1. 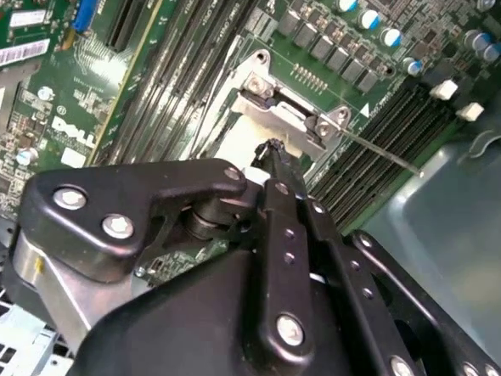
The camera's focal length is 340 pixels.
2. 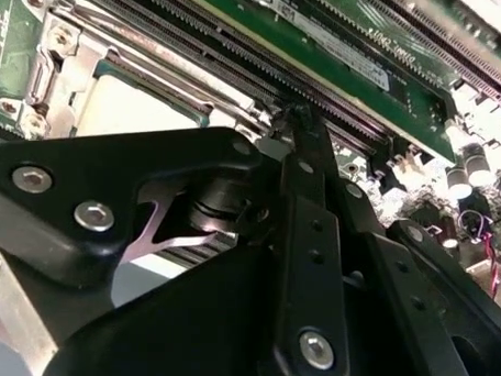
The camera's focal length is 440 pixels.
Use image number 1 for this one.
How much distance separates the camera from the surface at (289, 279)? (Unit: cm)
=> 8
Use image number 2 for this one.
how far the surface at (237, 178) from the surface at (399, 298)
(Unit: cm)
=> 5
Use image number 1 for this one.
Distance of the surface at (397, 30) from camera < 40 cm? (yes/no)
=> Yes.
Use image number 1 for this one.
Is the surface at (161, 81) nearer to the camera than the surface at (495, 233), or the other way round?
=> surface at (495, 233)
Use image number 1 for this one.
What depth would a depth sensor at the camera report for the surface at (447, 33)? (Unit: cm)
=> 17
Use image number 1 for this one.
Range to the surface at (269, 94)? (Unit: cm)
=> 19
